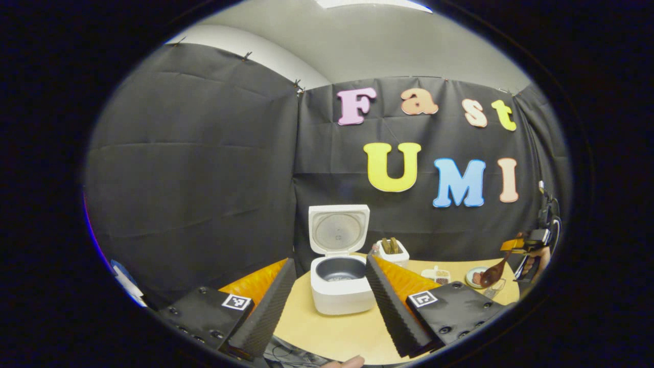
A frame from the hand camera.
i need the depth for the white rice cooker at (343, 294)
Reply in plain English.
In this image, the depth of the white rice cooker at (343, 294) is roughly 16.4 inches.
Farther one, the surface at (283, 211) or the surface at (213, 217)? Reply in plain English.
For the surface at (283, 211) versus the surface at (213, 217), the deeper object is the surface at (283, 211).
As seen in the photo, which lies farther from the camera: the surface at (267, 82) or the surface at (232, 146)? Reply in plain English.
Comparing the surface at (232, 146) and the surface at (267, 82), the more distant object is the surface at (267, 82).
Find the distance between the surface at (213, 217) and the white rice cooker at (343, 294). Reply in plain English.
The distance separating the surface at (213, 217) and the white rice cooker at (343, 294) is roughly 28.1 inches.
Does the surface at (308, 77) lie beyond 210 inches of the camera?
nope
